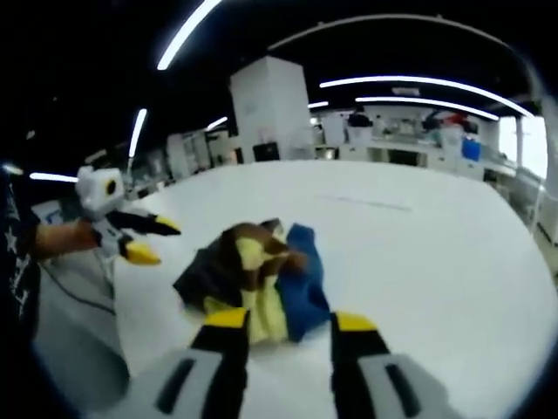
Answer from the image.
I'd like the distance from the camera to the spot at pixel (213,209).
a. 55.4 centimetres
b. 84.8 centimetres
a. 55.4 centimetres
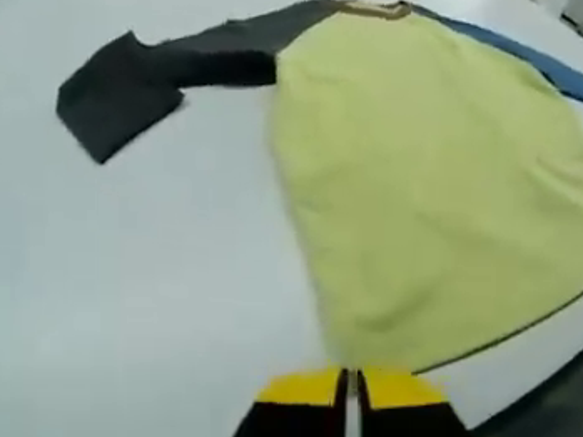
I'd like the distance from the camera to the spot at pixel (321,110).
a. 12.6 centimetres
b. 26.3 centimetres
b. 26.3 centimetres
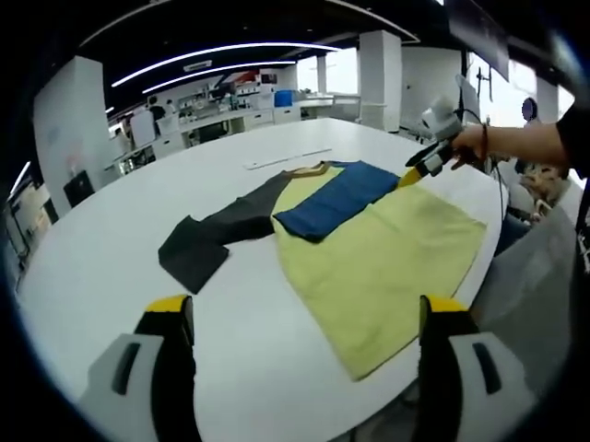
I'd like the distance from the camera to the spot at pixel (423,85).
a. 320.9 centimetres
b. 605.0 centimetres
a. 320.9 centimetres
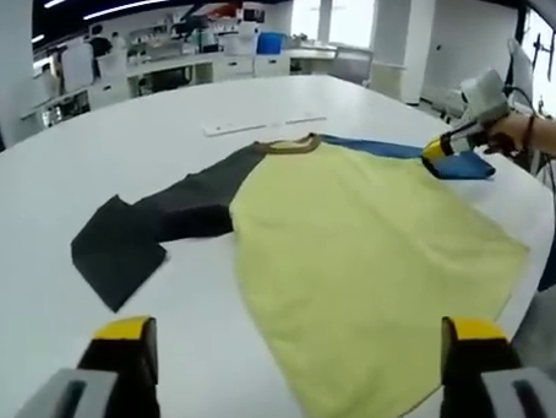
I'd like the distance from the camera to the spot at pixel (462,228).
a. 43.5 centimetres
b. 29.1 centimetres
b. 29.1 centimetres
